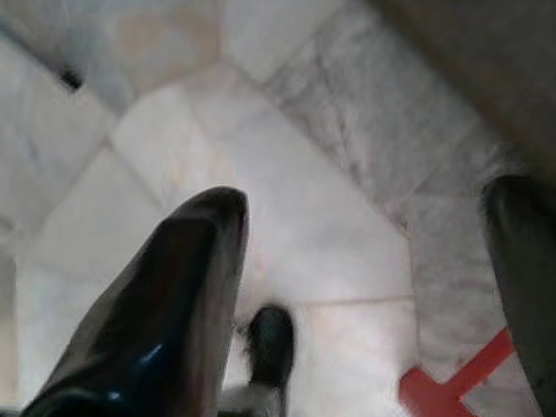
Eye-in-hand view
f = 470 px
Judge whether the spot at 347,194 lies more than 33 centimeters away from the camera. True or false?
true

Could you estimate how far the spot at 54,159 is from the camera, in cm?
79.0 centimeters

How far apart are the spot at 36,25 and the spot at 347,194 in real space, point to point, in cm?
59.5 centimeters

Give the depth of the spot at 310,159 relative to the camera. (Unit: cm)
74.2 centimeters

the depth at the spot at 431,177, in cm?
72.0 centimeters

Where along the depth axis is the spot at 334,386, counting from the camera, in cm?
72.7 centimeters

From where this photo was taken, how far away is the spot at 446,324, in cm?
71.1 centimeters

